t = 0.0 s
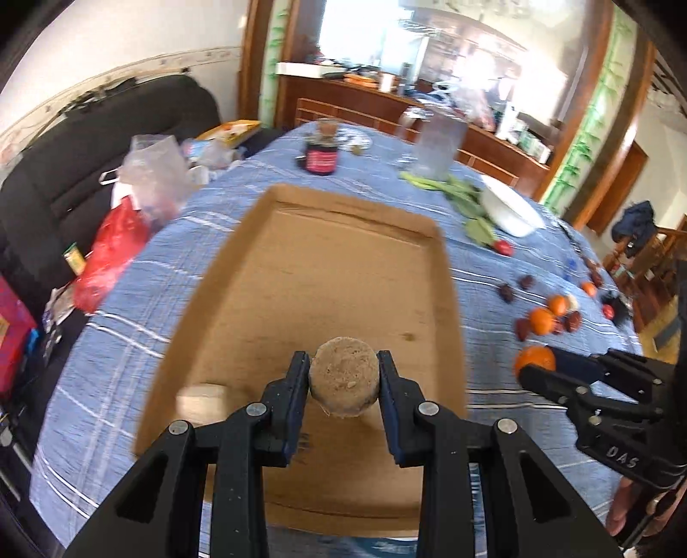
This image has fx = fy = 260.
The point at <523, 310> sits 11.1 inches from the camera.
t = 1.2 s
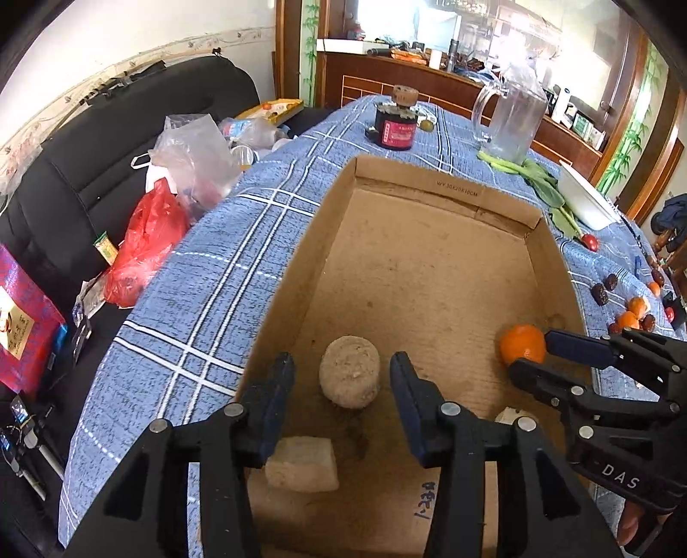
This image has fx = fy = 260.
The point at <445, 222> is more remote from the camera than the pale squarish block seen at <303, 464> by 5.4 inches.
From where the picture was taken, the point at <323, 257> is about 7.3 inches away.
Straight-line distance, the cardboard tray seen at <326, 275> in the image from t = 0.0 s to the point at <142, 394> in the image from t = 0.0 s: 7.7 inches.
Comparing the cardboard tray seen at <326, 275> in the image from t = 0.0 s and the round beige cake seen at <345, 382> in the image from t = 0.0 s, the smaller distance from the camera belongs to the round beige cake.
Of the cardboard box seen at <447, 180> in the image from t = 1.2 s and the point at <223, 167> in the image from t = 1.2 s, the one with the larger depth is the point at <223, 167> in the image from t = 1.2 s.
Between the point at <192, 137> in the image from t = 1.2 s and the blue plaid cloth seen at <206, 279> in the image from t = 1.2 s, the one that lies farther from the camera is the point at <192, 137> in the image from t = 1.2 s.
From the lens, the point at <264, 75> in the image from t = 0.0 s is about 39.9 inches away.
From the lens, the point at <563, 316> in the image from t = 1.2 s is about 6.1 inches away.
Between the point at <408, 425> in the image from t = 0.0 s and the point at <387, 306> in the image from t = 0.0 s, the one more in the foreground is the point at <408, 425> in the image from t = 0.0 s.
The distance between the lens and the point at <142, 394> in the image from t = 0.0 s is 5.6 inches.
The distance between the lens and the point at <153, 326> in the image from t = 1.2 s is 5.5 inches.
